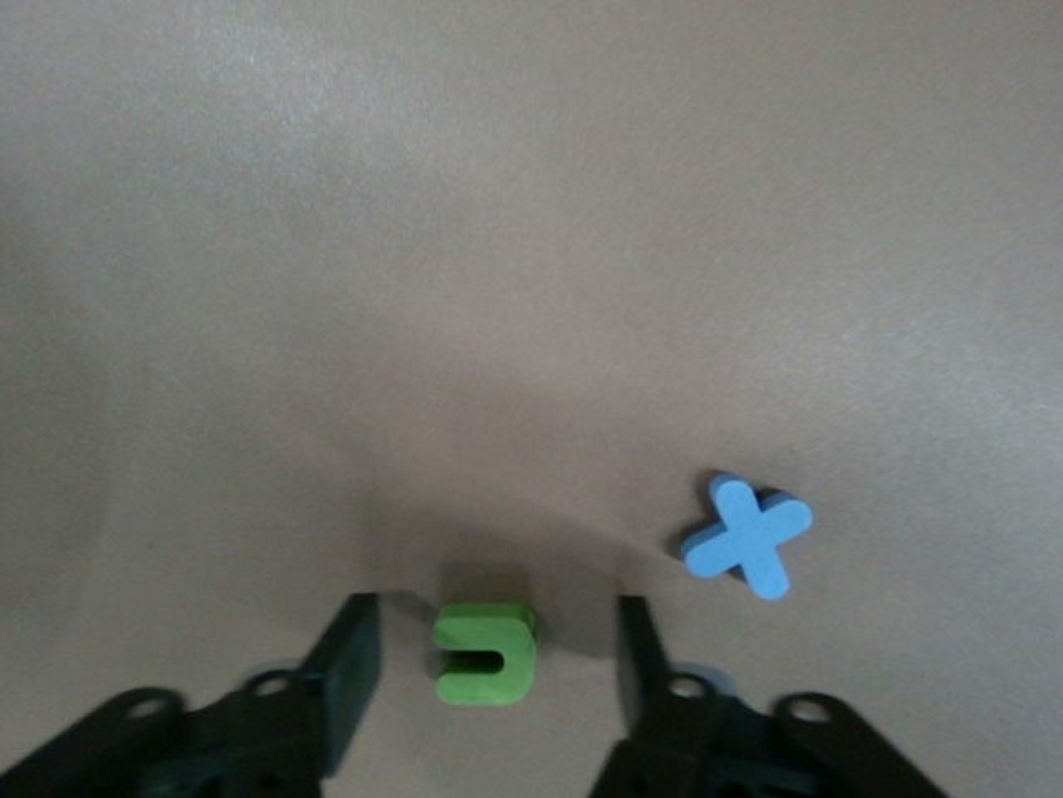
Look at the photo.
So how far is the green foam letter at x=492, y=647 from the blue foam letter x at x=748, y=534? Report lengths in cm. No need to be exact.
7
